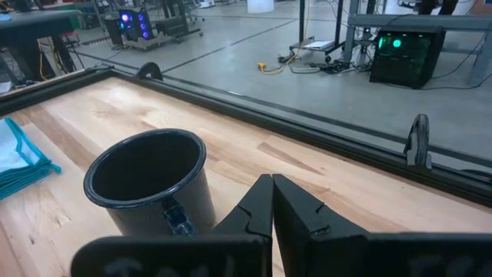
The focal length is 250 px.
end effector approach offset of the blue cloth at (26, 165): 21 cm.
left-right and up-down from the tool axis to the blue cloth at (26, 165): Left: 32 cm / down: 10 cm.
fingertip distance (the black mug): 20 cm.
